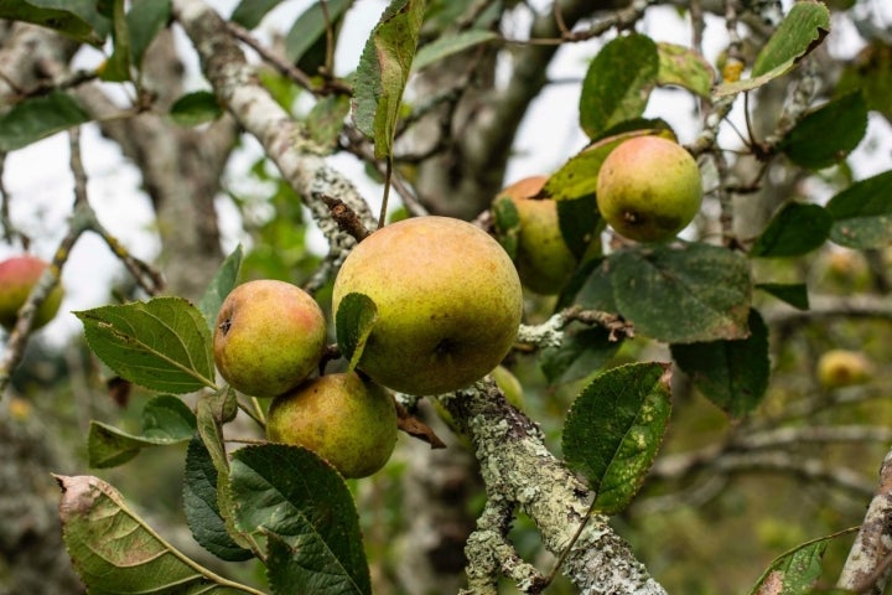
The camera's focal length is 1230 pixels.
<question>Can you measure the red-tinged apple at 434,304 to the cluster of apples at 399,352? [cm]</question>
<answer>Looks like 2.6 cm.</answer>
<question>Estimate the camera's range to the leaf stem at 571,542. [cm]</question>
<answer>Maybe 46.4 cm.</answer>
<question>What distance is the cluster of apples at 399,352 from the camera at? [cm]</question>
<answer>Around 49.4 cm.</answer>
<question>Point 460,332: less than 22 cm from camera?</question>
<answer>no</answer>
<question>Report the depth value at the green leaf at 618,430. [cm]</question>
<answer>The depth is 48.3 cm.</answer>
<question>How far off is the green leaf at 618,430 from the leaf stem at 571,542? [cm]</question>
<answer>4.9 cm or so.</answer>
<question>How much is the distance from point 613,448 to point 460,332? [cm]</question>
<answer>Straight line: 7.6 cm.</answer>
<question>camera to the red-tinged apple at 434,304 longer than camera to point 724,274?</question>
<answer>no</answer>
